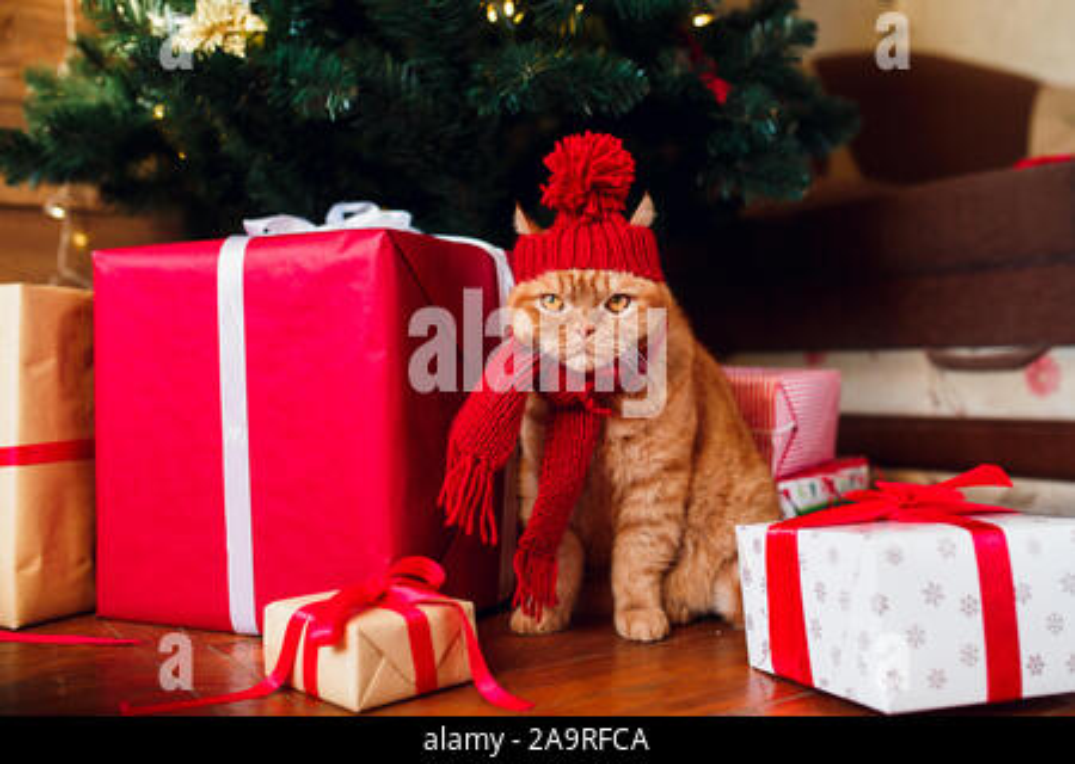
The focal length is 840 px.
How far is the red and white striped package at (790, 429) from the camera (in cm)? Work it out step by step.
Edges: (728, 380), (840, 380)
True size ≈ 16.4 cm
Size in pixels = 840 − 728 = 112 px
Depth = focal length × true size ÷ size in pixels = 840 × 16.4 ÷ 112 = 123.0 cm
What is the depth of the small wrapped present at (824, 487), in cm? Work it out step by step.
Edges: (779, 500), (870, 468)
True size ≈ 14.2 cm
Size in pixels = √((870 − 779)² + (500 − 468)²) = 96 px
Depth = focal length × true size ÷ size in pixels = 840 × 14.2 ÷ 96 = 124.2 cm
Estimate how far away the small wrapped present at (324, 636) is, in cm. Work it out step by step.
Edges: (121, 710), (529, 705)
True size ≈ 37.4 cm
Size in pixels = √((529 − 121)² + (710 − 705)²) = 408 px
Depth = focal length × true size ÷ size in pixels = 840 × 37.4 ÷ 408 = 77.0 cm
